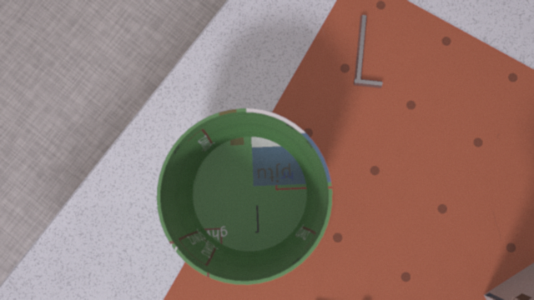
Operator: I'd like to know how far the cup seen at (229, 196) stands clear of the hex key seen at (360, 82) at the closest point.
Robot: 6.8 centimeters
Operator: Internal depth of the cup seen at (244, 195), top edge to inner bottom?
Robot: 7.5 centimeters
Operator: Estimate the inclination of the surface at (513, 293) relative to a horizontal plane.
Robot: 90°
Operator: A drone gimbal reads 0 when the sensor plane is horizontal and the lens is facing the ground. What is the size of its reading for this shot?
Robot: 5°
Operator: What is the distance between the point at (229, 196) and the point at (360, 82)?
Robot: 12.8 centimeters
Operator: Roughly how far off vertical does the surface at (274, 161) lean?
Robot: 90°
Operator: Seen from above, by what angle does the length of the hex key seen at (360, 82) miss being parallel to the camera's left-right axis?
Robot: 84°
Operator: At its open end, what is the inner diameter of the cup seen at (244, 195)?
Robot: 9.3 centimeters
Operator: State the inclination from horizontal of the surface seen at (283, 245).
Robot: 82°
